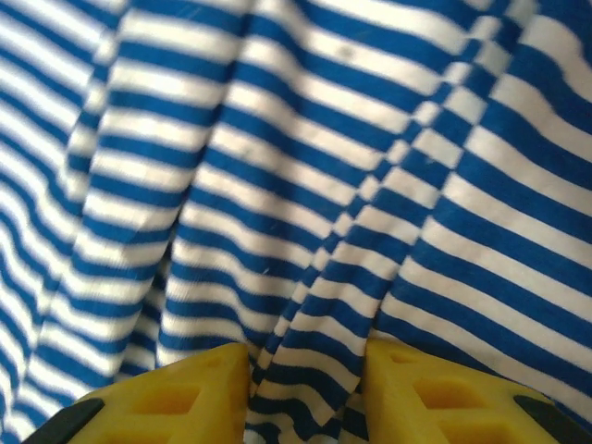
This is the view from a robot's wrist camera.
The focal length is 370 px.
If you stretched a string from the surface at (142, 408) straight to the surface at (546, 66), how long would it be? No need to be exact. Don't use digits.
ninety-six millimetres
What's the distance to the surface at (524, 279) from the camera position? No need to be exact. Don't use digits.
seventy-five millimetres
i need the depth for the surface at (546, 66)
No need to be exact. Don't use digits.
sixty-six millimetres
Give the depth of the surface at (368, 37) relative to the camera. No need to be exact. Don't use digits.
seventy-five millimetres
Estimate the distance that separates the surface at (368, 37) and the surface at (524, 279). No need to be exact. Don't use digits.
sixty millimetres
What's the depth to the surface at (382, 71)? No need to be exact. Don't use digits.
seventy-five millimetres
